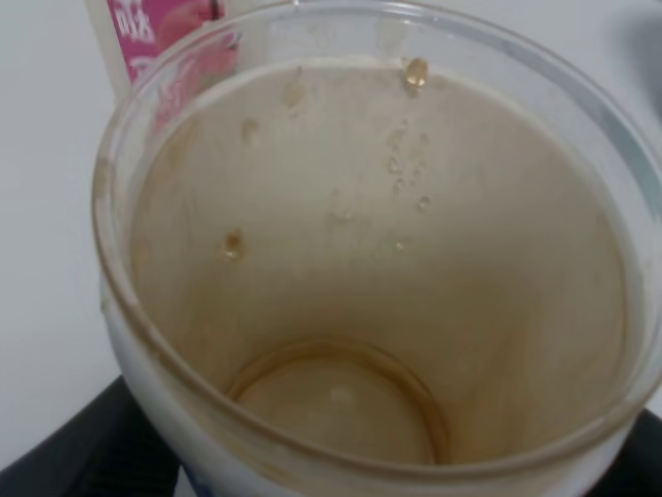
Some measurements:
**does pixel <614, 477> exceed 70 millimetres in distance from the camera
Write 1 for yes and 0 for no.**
1

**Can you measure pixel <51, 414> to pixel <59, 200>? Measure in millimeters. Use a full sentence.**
As the crow flies, pixel <51, 414> to pixel <59, 200> is 97 millimetres.

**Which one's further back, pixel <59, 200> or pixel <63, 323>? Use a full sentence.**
Of the two, pixel <59, 200> and pixel <63, 323>, the farther is pixel <59, 200>.

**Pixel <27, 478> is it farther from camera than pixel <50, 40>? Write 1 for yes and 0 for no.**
0

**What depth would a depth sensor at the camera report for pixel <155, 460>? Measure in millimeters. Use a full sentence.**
Seen from the camera, pixel <155, 460> lies at a depth of 109 millimetres.

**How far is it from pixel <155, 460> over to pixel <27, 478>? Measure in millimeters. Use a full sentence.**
The direct distance between pixel <155, 460> and pixel <27, 478> works out to 35 millimetres.

